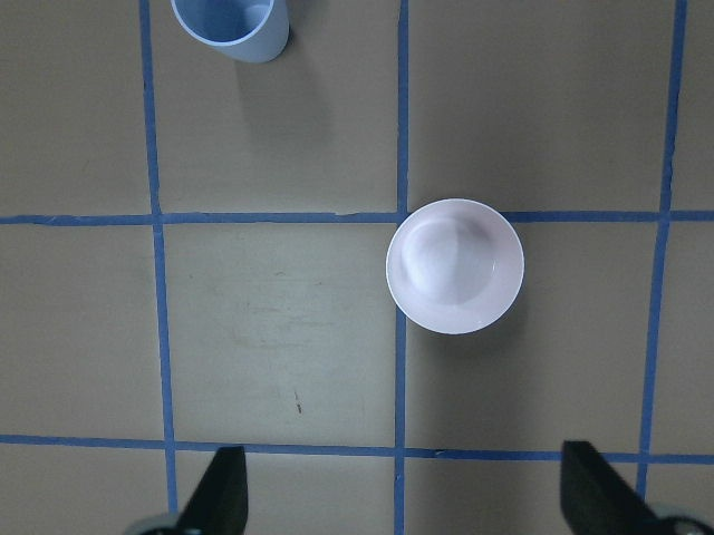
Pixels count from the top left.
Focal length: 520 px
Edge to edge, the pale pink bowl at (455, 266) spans 0.119 metres.
